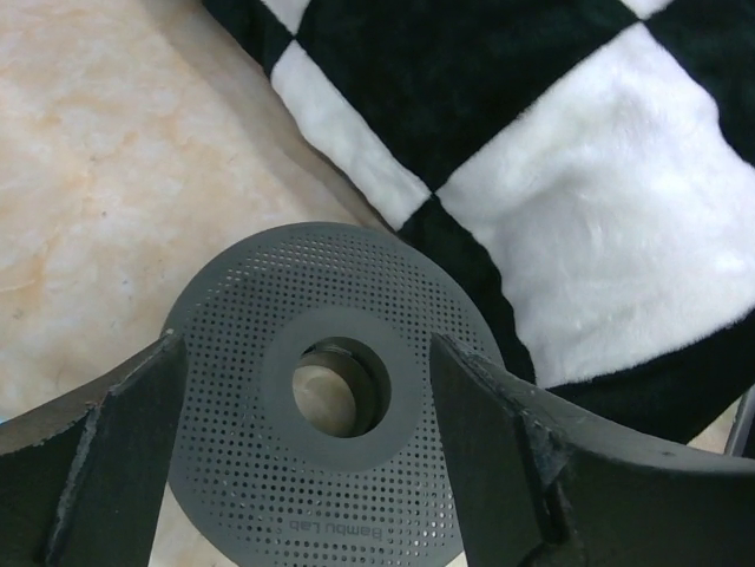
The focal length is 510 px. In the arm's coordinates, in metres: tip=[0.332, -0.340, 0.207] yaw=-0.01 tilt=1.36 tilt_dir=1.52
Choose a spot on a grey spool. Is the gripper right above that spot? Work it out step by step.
Grey spool: pixel (297, 496)
Spot straight below the gripper: (261, 434)
Error right in the image: about 0.018 m
Error up in the image: about -0.029 m
Image right, in the arm's axes = (cos(yaw), sin(yaw)) = (cos(-0.01), sin(-0.01)) = (1.000, -0.010)
Image up, in the arm's axes = (-sin(yaw), cos(yaw)) = (0.010, 1.000)
Move = error right * image right + error up * image up = 0.018 * (1.000, -0.010) + (-0.029) * (0.010, 1.000) = (0.018, -0.029) m
New position = tip + move = (0.332, -0.340) + (0.018, -0.029) = (0.350, -0.369) m
Length of the move = sqrt(0.018^2 + (-0.029)^2) = 0.034 m
Lined up (within 0.02 m)? 0.034 >= 0.02, so no
